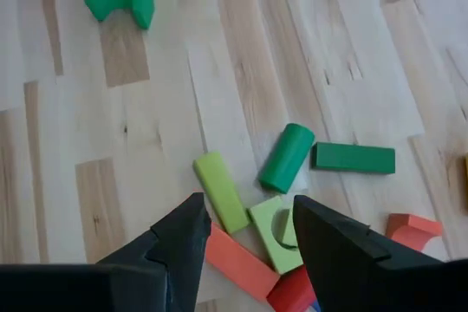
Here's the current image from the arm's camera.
Checking alignment: is the light green bar @ column 222, row 191 over 0.05 m off the gripper's pointing line? Return a boolean. Answer: true
Looking at the image, are the gripper's fingertips to the left or to the right of the green cylinder? Answer: left
Compared to the orange bar @ column 238, row 260, is the green cylinder down or up on screen? Answer: up
